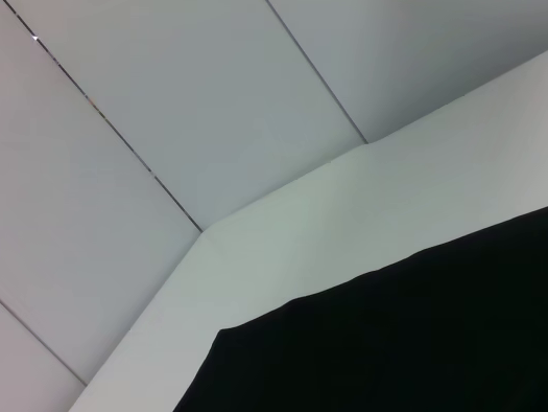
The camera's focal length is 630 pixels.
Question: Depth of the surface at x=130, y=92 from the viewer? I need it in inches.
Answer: Around 42.9 inches

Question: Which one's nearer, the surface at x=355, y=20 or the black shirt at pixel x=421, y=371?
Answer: The black shirt at pixel x=421, y=371

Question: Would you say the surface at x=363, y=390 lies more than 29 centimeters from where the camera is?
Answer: Yes

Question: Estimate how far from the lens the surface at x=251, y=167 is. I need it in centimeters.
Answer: Around 111.2 centimeters

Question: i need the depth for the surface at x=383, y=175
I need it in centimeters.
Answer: Around 85.7 centimeters

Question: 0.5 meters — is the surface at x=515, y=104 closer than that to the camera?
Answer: No

